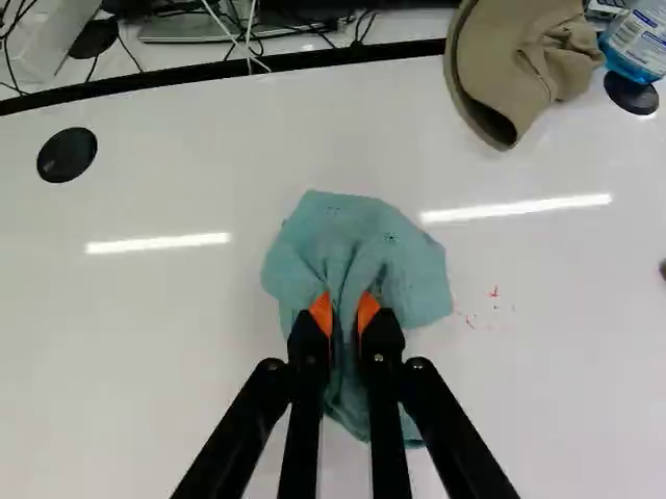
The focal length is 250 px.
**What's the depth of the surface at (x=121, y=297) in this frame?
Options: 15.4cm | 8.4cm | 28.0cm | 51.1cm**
28.0cm

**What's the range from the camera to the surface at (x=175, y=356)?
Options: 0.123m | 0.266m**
0.266m

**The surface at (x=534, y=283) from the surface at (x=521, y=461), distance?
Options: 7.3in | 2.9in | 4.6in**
7.3in

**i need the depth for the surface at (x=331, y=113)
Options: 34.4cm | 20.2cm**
34.4cm

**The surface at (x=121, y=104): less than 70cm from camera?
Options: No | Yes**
Yes

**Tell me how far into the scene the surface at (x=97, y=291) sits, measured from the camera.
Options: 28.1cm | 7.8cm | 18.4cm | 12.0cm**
28.1cm

